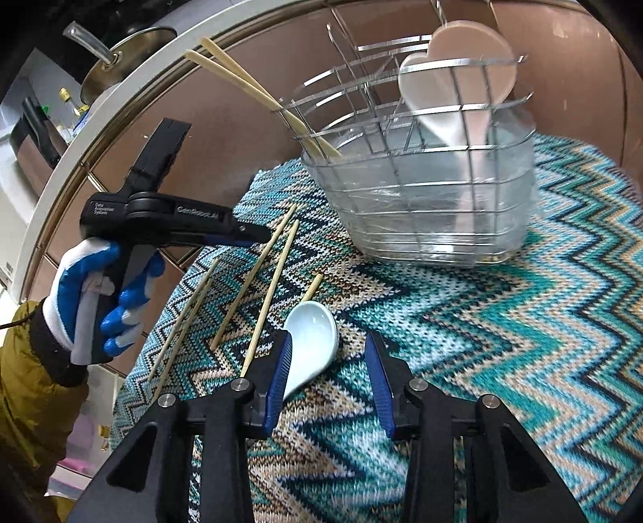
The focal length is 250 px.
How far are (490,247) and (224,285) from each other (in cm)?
26.8

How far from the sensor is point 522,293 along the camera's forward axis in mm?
124

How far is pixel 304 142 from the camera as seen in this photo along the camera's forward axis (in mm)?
124

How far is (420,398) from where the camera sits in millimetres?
69

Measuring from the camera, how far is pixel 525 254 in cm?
13.6

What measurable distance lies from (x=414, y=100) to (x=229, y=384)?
0.167 meters

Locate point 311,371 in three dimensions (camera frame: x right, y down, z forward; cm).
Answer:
(-1.0, 6.2, 15.1)

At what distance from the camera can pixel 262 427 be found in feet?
0.208

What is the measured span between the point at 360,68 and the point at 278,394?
550 mm

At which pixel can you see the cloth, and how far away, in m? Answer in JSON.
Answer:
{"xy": [502, 342], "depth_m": 0.115}

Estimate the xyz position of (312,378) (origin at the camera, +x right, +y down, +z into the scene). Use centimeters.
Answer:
(-1.0, 6.8, 15.1)

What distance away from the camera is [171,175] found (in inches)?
14.71

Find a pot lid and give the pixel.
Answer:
(128, 52)

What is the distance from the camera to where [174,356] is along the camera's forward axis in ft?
0.783

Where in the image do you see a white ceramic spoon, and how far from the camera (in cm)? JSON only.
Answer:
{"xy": [314, 342], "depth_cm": 15.8}

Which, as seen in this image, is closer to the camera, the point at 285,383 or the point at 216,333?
the point at 285,383

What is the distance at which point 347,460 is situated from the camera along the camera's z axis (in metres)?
0.114

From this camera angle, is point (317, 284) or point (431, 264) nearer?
point (431, 264)

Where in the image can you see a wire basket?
(422,225)

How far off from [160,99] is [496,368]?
0.552 meters

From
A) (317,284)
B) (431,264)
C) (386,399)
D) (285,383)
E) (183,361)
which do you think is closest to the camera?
(386,399)
